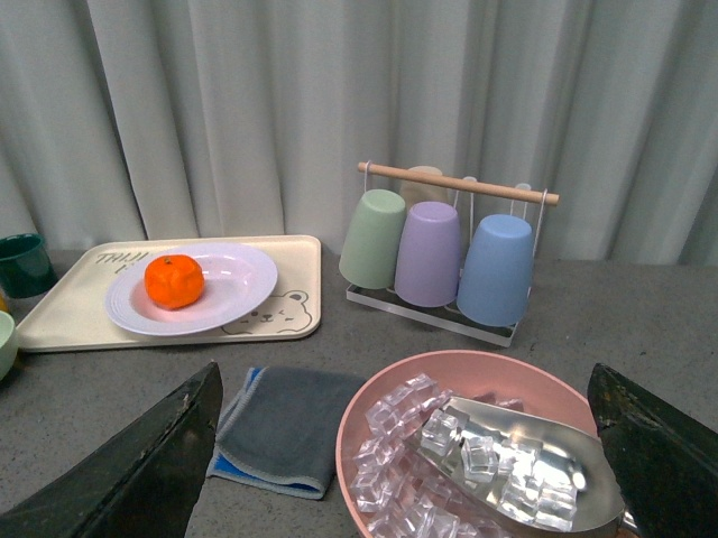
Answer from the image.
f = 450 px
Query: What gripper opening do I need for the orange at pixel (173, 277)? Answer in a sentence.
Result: The width across the orange at pixel (173, 277) works out to 7.3 centimeters.
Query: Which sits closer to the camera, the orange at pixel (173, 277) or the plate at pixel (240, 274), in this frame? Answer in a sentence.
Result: Looking at the orange at pixel (173, 277) and the plate at pixel (240, 274), what sits nearer the lens is the orange.
